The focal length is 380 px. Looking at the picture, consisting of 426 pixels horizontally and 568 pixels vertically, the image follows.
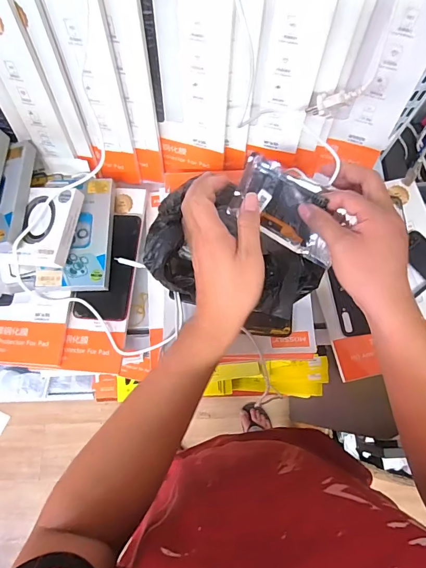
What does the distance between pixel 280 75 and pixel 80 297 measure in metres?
0.372

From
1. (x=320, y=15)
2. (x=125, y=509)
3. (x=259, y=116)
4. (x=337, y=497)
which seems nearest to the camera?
(x=337, y=497)

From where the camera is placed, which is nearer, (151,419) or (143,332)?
(151,419)

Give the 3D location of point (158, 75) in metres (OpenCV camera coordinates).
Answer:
(-0.067, -0.255, 0.469)

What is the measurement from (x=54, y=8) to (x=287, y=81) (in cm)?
26.1

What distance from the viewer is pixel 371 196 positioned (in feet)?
1.292

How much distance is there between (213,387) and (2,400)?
860mm

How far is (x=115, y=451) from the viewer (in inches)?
14.02

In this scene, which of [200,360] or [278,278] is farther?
[278,278]

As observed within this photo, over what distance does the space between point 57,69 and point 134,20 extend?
4.31 inches

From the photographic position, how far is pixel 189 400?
0.388 m

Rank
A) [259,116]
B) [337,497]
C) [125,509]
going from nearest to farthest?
[337,497]
[125,509]
[259,116]

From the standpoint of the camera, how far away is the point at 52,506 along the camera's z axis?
1.118 ft

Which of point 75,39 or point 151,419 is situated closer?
point 151,419

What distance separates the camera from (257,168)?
0.422 meters

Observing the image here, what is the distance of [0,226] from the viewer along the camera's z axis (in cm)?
48.5

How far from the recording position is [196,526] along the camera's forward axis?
29.8cm

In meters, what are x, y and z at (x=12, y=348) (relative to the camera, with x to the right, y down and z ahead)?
(-0.259, 0.084, 0.494)

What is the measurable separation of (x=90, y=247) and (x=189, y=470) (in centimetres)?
30.3

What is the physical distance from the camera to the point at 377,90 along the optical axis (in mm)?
468

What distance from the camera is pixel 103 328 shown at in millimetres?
505

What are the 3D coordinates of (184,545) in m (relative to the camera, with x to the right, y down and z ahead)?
(-0.021, 0.187, 0.273)

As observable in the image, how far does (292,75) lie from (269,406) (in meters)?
1.201
